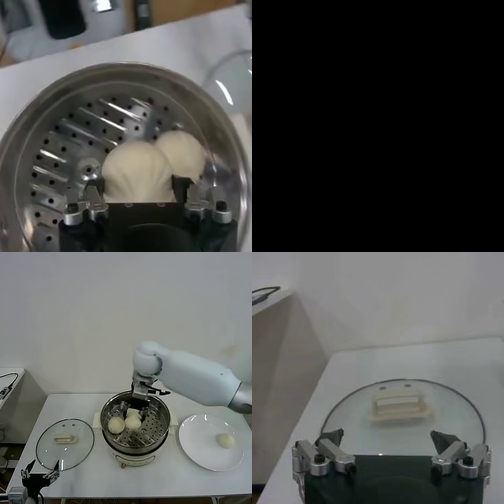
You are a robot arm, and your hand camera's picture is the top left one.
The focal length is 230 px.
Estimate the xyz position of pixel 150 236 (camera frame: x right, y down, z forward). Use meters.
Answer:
(0.014, 0.063, 0.126)

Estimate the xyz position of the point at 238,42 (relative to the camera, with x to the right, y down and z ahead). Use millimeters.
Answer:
(263, -195, 527)

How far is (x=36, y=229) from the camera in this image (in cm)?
29.5

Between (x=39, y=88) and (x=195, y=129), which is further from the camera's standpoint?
(x=39, y=88)

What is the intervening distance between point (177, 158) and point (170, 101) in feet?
0.288

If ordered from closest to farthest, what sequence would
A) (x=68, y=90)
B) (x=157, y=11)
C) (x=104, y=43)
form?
(x=68, y=90), (x=104, y=43), (x=157, y=11)

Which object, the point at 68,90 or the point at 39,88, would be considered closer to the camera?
the point at 68,90

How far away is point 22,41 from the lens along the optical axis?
93.8cm

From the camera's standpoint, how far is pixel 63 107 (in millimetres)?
304

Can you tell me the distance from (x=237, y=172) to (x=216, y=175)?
57mm

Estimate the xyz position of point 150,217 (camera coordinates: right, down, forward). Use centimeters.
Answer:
(1.6, 6.1, 14.9)

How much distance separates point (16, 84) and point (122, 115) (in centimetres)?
24.6

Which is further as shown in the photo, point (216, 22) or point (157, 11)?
point (157, 11)

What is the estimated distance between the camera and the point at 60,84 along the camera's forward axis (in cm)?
23.8

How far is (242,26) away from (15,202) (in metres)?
0.590

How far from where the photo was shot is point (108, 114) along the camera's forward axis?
31.6 cm

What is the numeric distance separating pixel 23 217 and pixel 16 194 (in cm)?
3.1

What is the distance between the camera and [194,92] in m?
0.265

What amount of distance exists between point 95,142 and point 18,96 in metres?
0.222

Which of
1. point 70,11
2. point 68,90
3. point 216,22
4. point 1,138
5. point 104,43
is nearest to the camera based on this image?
point 68,90

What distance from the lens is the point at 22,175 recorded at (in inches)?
11.46

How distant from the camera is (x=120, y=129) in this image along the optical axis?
12.53 inches

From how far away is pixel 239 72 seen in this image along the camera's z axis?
0.517 meters
